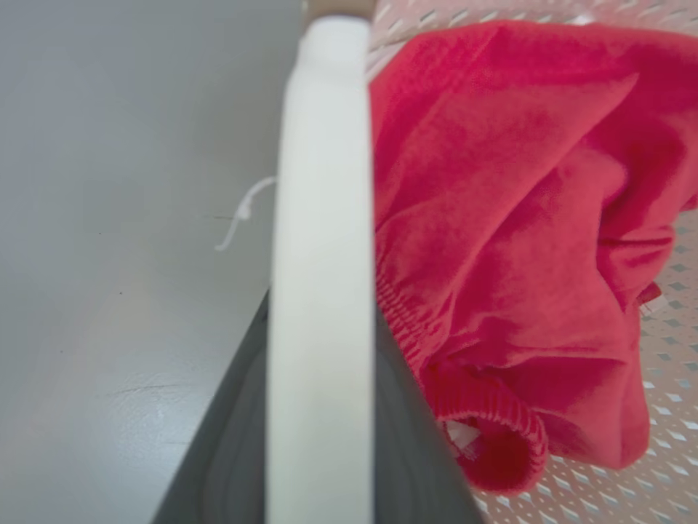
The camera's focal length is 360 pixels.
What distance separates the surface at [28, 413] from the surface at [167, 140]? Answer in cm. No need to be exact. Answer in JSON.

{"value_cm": 15}

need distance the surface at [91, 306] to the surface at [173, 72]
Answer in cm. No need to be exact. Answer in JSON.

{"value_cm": 12}

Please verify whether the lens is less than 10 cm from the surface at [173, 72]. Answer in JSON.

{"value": false}

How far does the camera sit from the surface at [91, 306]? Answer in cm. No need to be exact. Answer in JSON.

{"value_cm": 16}

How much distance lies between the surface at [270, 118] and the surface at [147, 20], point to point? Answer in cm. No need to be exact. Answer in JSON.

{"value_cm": 7}

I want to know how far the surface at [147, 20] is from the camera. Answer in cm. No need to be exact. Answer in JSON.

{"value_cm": 14}

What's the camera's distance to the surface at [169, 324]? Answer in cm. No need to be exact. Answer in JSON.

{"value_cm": 17}

